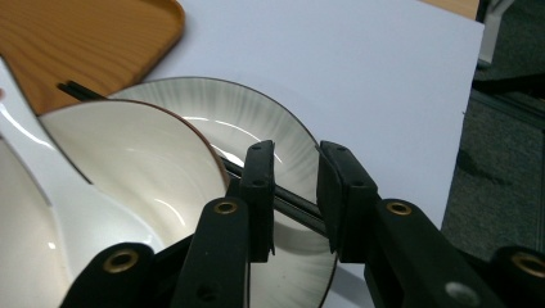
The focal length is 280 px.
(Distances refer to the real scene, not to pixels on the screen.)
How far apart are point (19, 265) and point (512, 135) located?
1.312 m

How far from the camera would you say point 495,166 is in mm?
939

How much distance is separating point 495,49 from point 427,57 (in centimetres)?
131.8

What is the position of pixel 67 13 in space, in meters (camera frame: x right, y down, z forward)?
(-0.182, -0.125, 0.246)

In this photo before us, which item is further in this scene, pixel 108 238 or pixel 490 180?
pixel 490 180

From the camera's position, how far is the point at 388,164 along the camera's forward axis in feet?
0.650

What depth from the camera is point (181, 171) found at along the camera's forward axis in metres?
0.142

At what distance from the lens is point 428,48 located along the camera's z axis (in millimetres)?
251

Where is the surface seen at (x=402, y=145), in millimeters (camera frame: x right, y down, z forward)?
(97, -6, 206)

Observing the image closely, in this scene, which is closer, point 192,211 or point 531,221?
point 192,211

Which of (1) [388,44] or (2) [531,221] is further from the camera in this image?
(2) [531,221]

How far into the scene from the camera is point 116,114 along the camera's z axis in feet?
0.424

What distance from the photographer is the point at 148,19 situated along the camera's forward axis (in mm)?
248

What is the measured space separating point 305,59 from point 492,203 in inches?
37.80

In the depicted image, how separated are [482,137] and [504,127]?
0.352ft

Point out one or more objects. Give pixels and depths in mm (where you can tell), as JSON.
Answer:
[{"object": "plate", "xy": [257, 116], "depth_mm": 186}, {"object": "thin black stick", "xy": [292, 205]}, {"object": "white spoon", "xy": [25, 159], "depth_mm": 116}, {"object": "bowl", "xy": [129, 154], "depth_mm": 148}, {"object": "tray", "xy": [77, 39], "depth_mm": 234}]

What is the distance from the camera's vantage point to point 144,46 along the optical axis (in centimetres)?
23.4

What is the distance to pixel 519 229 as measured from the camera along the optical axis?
2.790 ft
